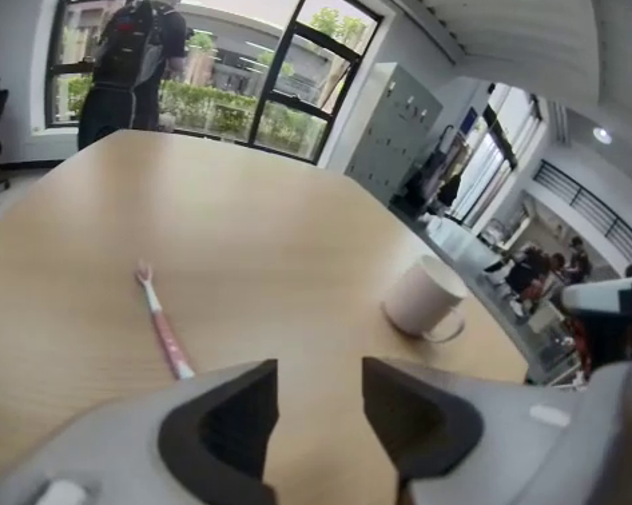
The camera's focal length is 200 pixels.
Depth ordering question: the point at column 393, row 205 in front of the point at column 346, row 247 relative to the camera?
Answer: Nope.
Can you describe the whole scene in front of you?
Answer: A light wooden table fills most of the view, with a few everyday items resting on it and gripper fingers at the bottom edge. Behind it is a bright room with large dark-framed windows, grey lockers and some people. Greenery and a building can be seen outside.
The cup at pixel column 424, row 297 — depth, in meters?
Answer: 0.22 m.
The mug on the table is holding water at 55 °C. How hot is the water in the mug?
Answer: 55 °C
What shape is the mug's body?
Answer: Roughly cylindrical
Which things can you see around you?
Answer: I can see a table, a pink and white toothbrush, a pale mug, grey lockers, large windows, a person with a backpack and more people in the background.
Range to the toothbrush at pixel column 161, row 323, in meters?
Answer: 0.14 m.
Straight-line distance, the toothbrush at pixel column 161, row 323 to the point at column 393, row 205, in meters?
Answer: 3.31 m.
